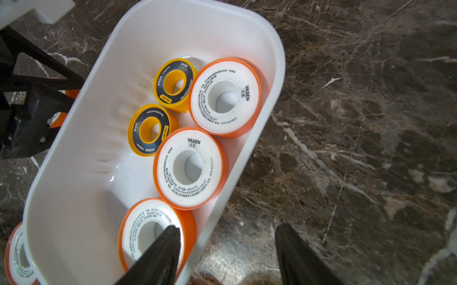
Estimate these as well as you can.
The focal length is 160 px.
<question>To get the sealing tape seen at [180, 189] over to the white tub seen at [92, 178], would it have to go right or left in the image?</question>
<answer>left</answer>
<question>Is 10 cm forward too far, in the sense that the gripper's fingertips would go past the white tub seen at [92, 178]? Return a boolean.</question>
<answer>true</answer>
